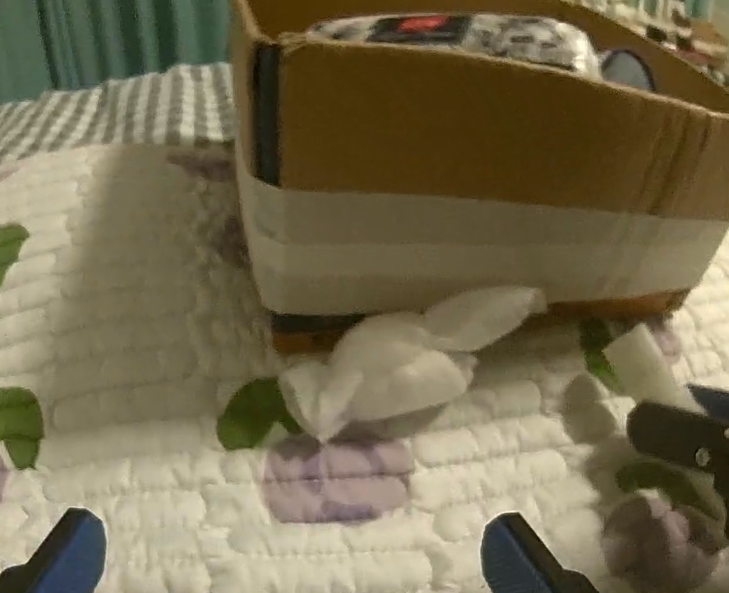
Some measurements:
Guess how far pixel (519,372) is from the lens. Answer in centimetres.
18.6cm.

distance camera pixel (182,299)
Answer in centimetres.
18.7cm.

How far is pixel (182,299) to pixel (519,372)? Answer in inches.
5.2in.

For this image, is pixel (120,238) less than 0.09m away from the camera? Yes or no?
No.

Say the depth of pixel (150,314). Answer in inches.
7.1in.

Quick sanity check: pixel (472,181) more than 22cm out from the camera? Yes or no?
No.

